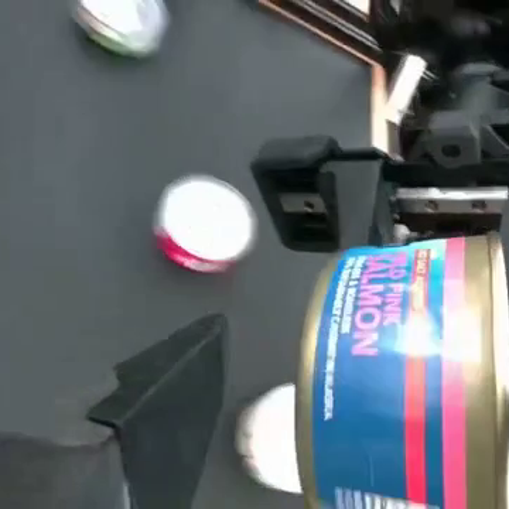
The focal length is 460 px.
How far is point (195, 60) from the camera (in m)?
0.528
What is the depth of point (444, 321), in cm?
8.7
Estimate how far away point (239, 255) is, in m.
0.464
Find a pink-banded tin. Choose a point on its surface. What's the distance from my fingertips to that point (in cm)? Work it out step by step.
Where the fingertips would meet: at (350, 339), depth ~ 11.0 cm
Pink-banded tin: at (205, 221), depth ~ 42.0 cm
Ahead = object depth - fingertip depth = 42.0 - 11.0 = 31.0 cm
Right of the fingertips ~ -10.3 cm
Down from the fingertips ~ -5.4 cm
Straight-line distance = sqrt(ahead**2 + right**2 + down**2) = sqrt(31.0**2 + (-10.3)**2 + (-5.4)**2) = 33.1 cm
